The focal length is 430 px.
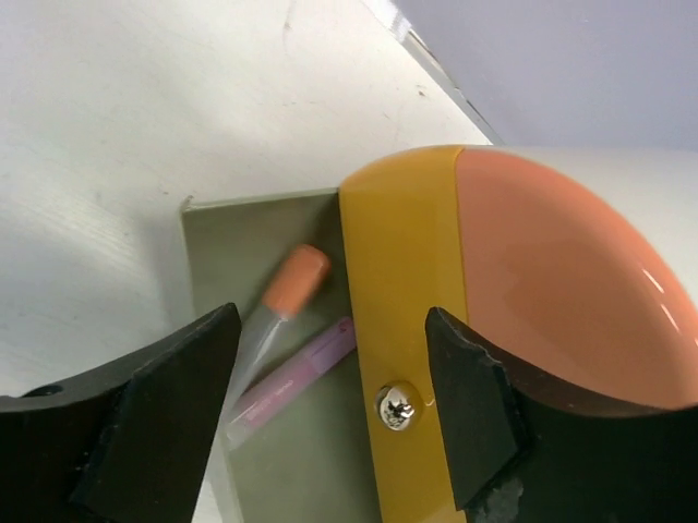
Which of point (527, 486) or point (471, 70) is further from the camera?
point (471, 70)

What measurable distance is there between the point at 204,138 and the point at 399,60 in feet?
0.628

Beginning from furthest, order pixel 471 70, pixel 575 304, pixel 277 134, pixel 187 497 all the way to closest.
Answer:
pixel 471 70, pixel 277 134, pixel 575 304, pixel 187 497

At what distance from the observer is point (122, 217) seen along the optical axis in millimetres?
254

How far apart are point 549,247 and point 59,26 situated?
27.6 cm

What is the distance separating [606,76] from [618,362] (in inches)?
13.77

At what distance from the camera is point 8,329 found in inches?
8.88

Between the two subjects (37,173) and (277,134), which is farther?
(277,134)

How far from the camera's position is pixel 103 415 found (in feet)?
0.226

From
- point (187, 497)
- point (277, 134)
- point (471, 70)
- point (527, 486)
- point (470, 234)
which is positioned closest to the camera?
point (527, 486)

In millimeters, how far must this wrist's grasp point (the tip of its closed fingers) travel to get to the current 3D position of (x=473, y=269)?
57

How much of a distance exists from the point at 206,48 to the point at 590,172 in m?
0.246

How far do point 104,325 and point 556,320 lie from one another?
24.0cm

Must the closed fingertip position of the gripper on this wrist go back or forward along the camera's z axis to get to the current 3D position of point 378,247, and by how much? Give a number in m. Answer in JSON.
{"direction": "forward", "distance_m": 0.055}

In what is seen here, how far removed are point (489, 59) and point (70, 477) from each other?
451 mm

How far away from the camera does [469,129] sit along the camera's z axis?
419mm

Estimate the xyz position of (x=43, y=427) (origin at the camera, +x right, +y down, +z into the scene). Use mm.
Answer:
(-40, 21, 55)

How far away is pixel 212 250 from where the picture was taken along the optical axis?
0.677ft

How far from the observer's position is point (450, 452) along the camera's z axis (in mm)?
118

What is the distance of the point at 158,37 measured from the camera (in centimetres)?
26.2

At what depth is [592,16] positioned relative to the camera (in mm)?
331

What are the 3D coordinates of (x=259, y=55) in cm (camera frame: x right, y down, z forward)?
(-6.4, -15.0, 29.8)

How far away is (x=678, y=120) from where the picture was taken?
1.253 feet

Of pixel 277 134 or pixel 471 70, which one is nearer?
pixel 277 134

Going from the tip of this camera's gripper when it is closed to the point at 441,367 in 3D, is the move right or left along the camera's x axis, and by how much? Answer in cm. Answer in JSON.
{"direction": "right", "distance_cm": 3.4}

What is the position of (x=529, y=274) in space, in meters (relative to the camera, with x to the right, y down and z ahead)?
(0.060, 0.002, 0.143)

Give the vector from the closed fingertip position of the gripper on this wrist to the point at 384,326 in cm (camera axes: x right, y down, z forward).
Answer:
(2.3, 1.2, 6.0)
